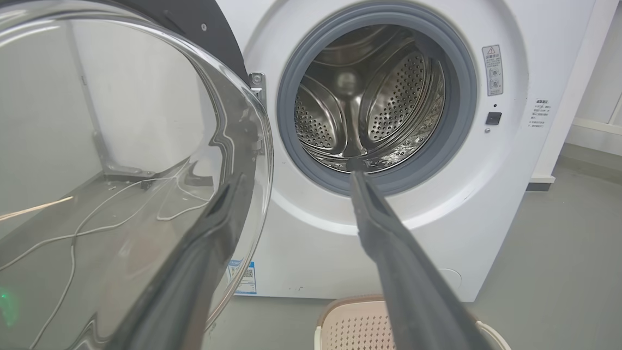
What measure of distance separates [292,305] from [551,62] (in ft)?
2.315

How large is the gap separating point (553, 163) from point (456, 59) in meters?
1.114

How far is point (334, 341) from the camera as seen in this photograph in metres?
0.542

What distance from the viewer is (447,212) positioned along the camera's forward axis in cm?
54.0

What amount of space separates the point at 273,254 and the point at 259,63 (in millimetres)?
393

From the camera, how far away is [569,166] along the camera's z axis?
140.2 centimetres

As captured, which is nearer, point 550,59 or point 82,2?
point 82,2

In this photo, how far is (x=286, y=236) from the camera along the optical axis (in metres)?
0.571

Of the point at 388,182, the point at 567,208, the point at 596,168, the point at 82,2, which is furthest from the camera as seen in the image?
the point at 596,168

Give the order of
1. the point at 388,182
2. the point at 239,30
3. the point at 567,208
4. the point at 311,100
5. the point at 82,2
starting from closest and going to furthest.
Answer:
the point at 82,2
the point at 239,30
the point at 388,182
the point at 311,100
the point at 567,208

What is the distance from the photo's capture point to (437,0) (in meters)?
0.383

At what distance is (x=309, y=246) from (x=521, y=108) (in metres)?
0.463

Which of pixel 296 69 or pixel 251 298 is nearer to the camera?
pixel 296 69

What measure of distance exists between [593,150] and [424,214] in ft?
5.253

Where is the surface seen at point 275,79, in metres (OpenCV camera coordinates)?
(-0.060, -0.158, 0.439)

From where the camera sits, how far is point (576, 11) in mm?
372

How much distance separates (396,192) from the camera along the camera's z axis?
541mm

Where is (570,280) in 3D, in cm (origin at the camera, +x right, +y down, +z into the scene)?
(73.6, 30.0, 76.3)

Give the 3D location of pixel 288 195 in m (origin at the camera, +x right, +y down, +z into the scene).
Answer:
(-0.047, 0.041, 0.541)

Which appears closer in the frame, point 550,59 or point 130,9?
point 130,9

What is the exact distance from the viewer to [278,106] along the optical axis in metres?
0.459

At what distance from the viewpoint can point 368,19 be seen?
15.61 inches

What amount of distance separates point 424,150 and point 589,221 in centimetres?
98.2
